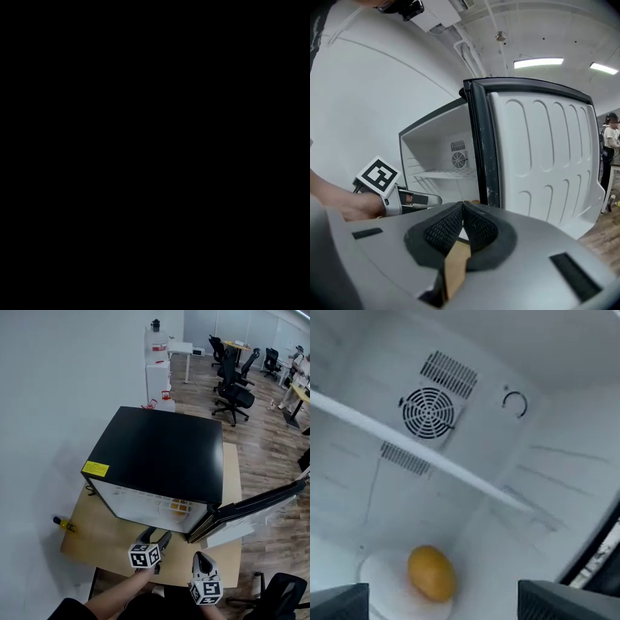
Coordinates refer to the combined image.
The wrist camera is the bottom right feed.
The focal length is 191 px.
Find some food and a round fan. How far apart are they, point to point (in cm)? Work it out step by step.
Food: pixel (433, 573), depth ≈ 27.2 cm
Round fan: pixel (430, 416), depth ≈ 27.9 cm
Difference across the image ≈ 23.6 cm
Depth difference = 27.9 − 27.2 = 0.7 cm
Distance = √(difference across the image² + depth difference²) = √(23.6² + 0.7²) = 23.6 cm
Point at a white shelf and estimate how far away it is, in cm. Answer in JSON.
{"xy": [340, 414], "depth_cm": 13.9}
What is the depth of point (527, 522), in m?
0.230
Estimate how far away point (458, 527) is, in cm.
36.5
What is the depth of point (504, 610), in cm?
19.2
